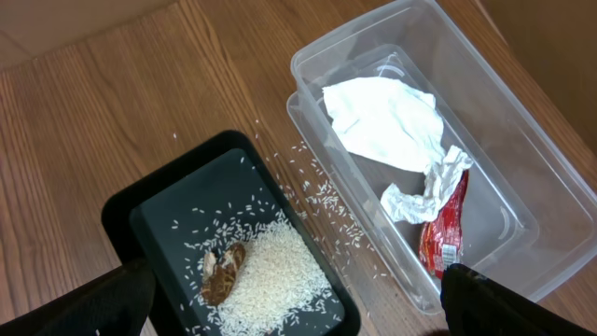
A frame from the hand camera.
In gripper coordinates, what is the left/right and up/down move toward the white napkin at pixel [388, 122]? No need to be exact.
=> To center the white napkin at pixel [388, 122] on the tool axis, the gripper moves 11 cm to the right and 5 cm down.
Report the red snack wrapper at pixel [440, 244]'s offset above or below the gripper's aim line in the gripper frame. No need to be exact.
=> The up/down offset of the red snack wrapper at pixel [440, 244] from the tool axis, in gripper coordinates, is 16 cm down.
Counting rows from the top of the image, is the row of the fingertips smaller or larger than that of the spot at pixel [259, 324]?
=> The row number is smaller for the fingertips.
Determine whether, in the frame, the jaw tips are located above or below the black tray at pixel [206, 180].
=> The jaw tips appear below the black tray at pixel [206, 180] in the frame.
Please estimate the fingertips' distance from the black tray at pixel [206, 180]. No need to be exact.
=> About 31 cm from the black tray at pixel [206, 180].
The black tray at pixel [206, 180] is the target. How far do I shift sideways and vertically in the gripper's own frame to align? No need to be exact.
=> In the end effector's frame, pointing the fingers straight at the black tray at pixel [206, 180] calls for a shift of 12 cm to the left and 11 cm down.
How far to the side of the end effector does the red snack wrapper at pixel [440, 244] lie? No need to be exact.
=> Close to 17 cm to the right.
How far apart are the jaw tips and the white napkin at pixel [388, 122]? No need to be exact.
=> 33 cm, roughly.
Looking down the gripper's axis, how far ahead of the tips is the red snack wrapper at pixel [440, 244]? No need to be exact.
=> Looks like 21 cm.
